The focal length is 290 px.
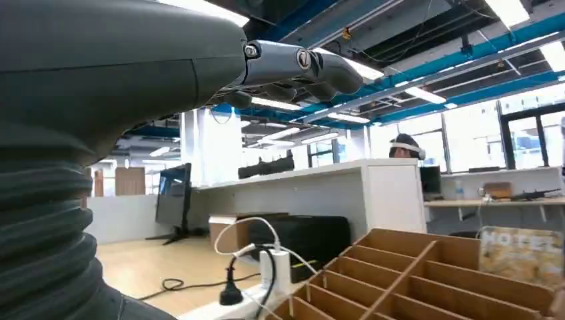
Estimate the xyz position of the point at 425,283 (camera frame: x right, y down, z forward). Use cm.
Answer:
(11.5, 9.7, 23.2)

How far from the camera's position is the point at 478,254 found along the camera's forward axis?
0.246 meters

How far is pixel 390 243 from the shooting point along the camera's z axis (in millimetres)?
330

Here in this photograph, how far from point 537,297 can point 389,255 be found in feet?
0.419

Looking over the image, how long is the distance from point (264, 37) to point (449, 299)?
3.734 m

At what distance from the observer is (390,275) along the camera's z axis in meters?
0.274

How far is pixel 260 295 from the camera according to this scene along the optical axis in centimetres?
49.1

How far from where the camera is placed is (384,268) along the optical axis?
0.935 ft

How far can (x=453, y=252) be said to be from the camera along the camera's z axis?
0.264 meters

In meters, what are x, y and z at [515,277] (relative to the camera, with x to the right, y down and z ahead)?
(0.174, 0.086, 0.214)

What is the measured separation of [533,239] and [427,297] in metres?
0.088

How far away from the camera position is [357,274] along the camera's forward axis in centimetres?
31.5

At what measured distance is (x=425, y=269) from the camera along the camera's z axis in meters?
0.258

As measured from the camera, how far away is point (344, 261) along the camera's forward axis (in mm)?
341

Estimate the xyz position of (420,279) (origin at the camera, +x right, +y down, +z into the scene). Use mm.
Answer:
(113, 96, 235)
